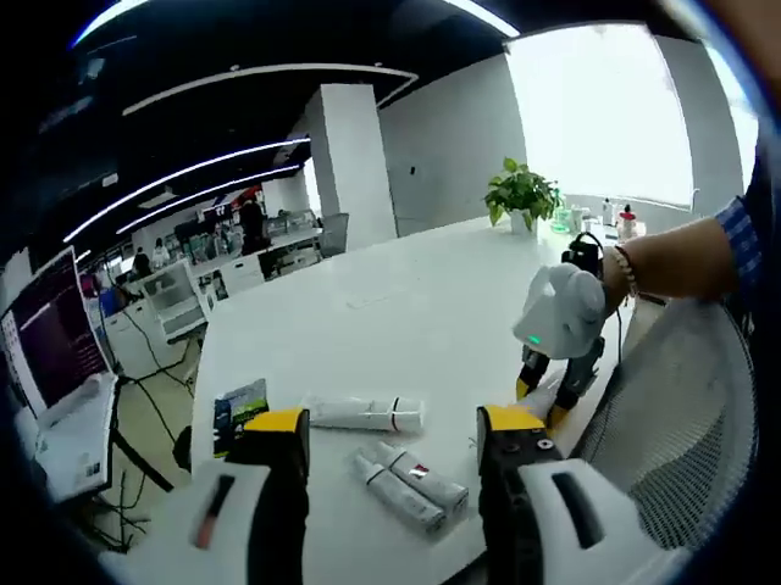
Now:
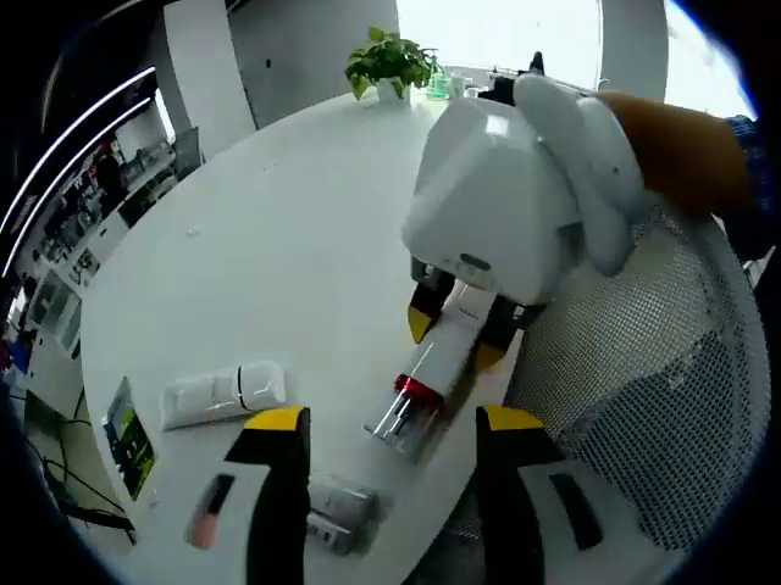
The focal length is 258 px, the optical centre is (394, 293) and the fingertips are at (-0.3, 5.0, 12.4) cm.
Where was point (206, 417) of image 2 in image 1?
[346, 424]
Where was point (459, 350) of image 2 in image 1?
[541, 408]
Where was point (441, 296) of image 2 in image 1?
[538, 374]
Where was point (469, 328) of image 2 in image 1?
[550, 394]
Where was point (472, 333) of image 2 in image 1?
[552, 397]
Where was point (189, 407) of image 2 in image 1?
[333, 414]
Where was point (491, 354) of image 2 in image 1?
[559, 413]
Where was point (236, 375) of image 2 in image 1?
[393, 402]
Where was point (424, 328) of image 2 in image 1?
[524, 392]
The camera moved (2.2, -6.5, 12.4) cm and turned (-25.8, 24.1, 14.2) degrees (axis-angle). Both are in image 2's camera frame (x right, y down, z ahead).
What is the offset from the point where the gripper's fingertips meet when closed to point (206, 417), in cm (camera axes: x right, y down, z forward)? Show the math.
Match in image 1: (346, 424)
Lens distortion: too large to triangulate
Depth by eye: about 17.8 cm
Right of the camera: about -18.2 cm
Down from the camera: about 12.1 cm
Offset = (right, down, depth) - fingertips = (-18.2, 12.1, 17.8) - (-0.3, 5.0, 12.4) = (-17.9, 7.1, 5.4) cm
Is that point where the fingertips would close? no
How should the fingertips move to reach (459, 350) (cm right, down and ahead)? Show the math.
Match in image 1: (541, 408)
Lens distortion: too large to triangulate
Depth by eye: about 18.2 cm
Right of the camera: about 4.7 cm
Down from the camera: about 4.2 cm
Offset = (right, down, depth) - fingertips = (4.7, 4.2, 18.2) - (-0.3, 5.0, 12.4) = (5.0, -0.8, 5.8) cm
Is that point where the fingertips would close? no
